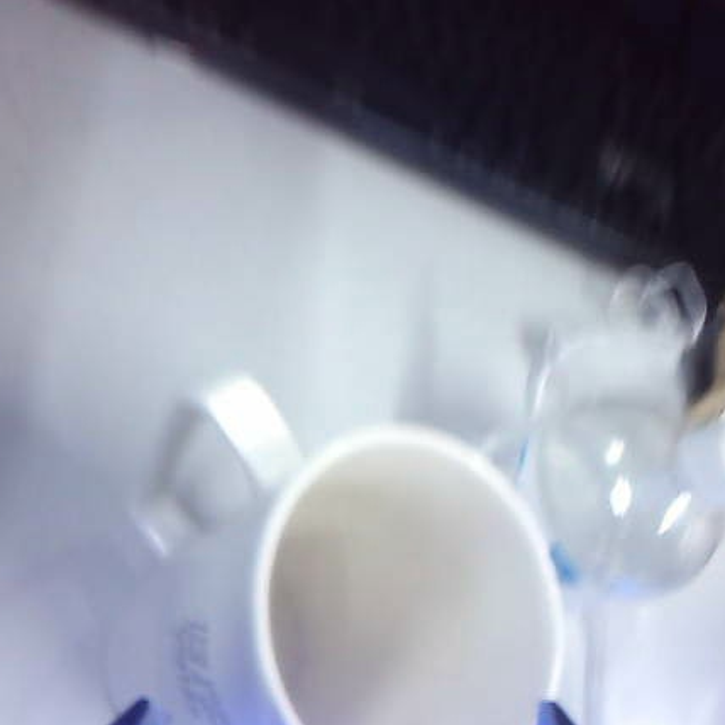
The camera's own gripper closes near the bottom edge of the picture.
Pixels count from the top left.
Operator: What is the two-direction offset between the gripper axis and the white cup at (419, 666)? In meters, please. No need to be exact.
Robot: right by 0.01 meters and down by 0.08 meters
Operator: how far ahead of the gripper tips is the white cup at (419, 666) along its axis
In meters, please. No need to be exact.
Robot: approx. 0.08 meters
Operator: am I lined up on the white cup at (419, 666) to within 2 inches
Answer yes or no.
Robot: no
